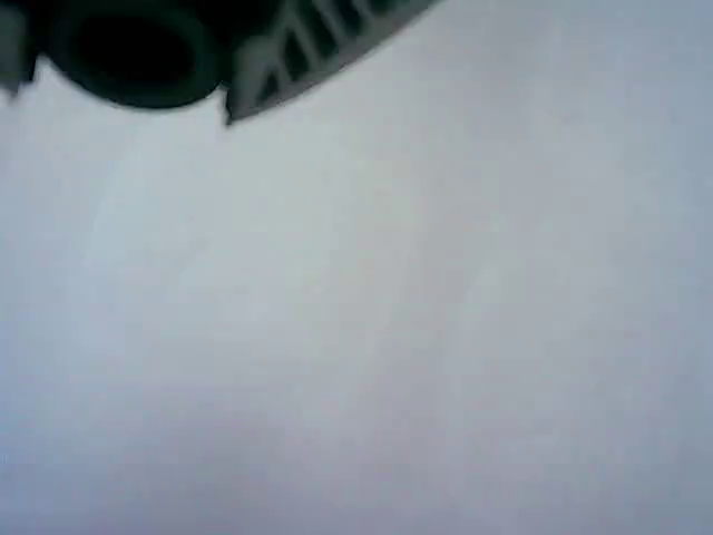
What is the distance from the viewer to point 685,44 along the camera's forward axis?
192mm

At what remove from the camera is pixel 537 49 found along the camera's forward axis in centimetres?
19.4

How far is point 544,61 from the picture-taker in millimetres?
194

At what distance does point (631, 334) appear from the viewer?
8.73 inches

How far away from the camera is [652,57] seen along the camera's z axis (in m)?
0.19

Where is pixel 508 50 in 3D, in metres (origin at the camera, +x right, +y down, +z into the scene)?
(0.054, -0.084, 0.194)

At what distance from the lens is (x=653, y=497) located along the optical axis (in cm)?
24.3

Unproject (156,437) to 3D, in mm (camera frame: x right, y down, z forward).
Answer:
(-102, 81, 241)

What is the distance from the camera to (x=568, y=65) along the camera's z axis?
195 millimetres

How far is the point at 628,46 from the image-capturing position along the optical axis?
0.632ft
